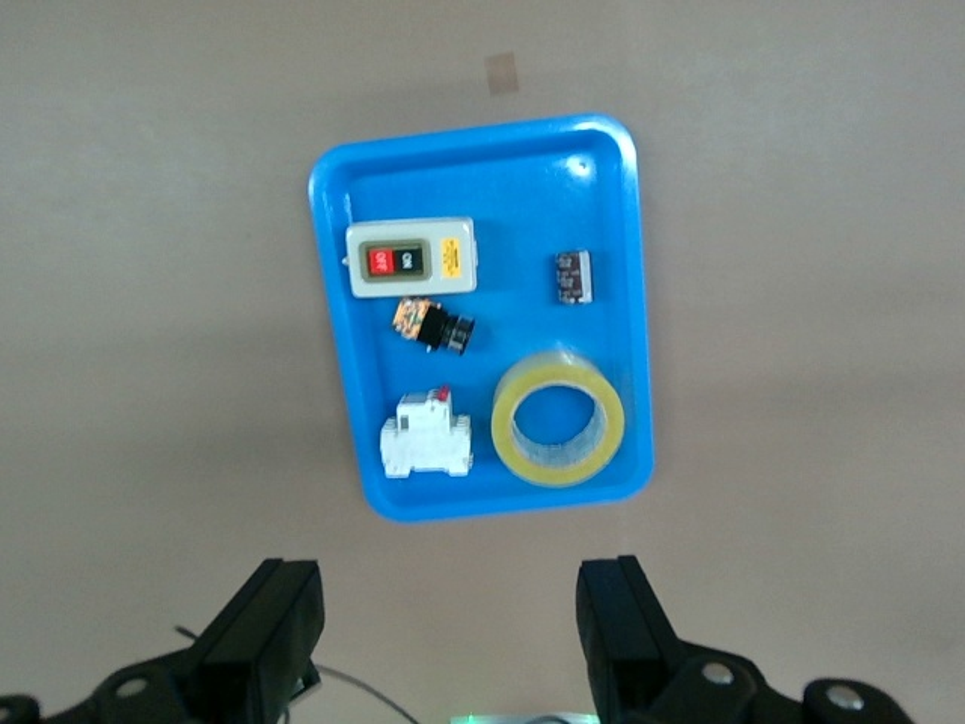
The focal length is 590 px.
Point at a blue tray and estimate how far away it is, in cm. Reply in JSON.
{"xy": [545, 187], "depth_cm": 48.9}
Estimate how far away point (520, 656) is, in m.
0.610
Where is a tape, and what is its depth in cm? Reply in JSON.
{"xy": [567, 463], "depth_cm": 50.9}
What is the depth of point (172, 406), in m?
0.542
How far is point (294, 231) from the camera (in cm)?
50.1
